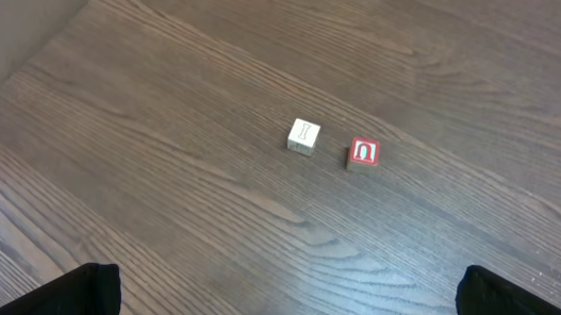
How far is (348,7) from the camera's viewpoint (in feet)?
1.672

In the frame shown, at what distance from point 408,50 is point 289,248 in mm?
314

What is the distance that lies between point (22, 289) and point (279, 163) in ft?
1.039

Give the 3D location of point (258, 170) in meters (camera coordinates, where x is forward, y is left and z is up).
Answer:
(0.417, 0.027, -0.016)

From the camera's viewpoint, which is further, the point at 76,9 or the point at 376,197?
the point at 76,9

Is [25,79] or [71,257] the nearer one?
[71,257]

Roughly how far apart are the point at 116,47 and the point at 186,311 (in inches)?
14.60

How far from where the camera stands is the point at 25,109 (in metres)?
0.455

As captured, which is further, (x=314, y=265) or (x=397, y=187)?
(x=397, y=187)

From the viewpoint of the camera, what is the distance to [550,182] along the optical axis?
1.325 feet

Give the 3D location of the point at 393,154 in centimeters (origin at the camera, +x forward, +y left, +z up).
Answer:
(42.1, -13.7, 0.3)

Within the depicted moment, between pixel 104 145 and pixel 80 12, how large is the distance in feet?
0.771

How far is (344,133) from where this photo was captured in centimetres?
43.3

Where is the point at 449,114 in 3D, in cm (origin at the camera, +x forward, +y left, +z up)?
(44.1, -21.5, 5.5)

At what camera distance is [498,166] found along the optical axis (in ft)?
1.353

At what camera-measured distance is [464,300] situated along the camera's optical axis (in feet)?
0.301

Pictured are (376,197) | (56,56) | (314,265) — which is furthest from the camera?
(56,56)

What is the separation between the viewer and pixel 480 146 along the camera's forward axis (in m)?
0.423

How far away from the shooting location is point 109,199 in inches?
15.99

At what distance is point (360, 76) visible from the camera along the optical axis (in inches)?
18.27

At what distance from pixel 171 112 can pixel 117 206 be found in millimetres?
136

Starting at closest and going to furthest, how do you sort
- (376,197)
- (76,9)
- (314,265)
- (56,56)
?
(314,265) < (376,197) < (56,56) < (76,9)

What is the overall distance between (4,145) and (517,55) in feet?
2.261
